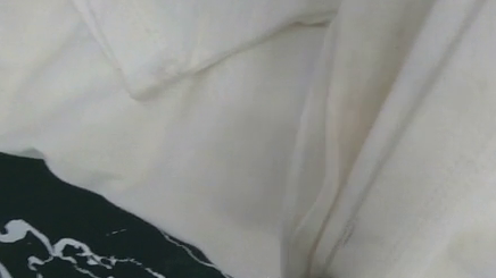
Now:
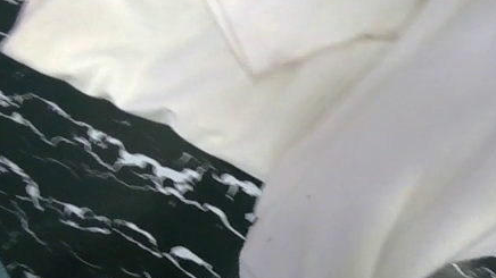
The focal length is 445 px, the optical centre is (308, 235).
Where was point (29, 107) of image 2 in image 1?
[126, 273]
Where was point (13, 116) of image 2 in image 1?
out of view
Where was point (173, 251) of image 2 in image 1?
out of view
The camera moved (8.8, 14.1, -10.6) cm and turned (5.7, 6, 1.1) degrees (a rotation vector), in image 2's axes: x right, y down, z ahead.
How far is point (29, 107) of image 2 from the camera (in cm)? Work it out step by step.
Same point in image 1: (126, 273)
Lens distortion: small
Without the rotation = (126, 273) rotated by (-5.7, -6, -1.1) degrees = (67, 325)
Shift in y = 325 − 107 = 218 px
Pixels from centre = 325 − 235 = 90 px
Depth = (focal length × move down − pixels from centre × move ahead) ÷ shift = (445 × 14.1 − 90 × (-10.6)) ÷ 218 = (6274.5 − (-954)) ÷ 218 = 7228.5 ÷ 218 = 33.2 cm
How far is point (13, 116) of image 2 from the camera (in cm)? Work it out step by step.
Same point in image 1: out of view, so can't triangulate
Estimated depth ≈ 33.4 cm
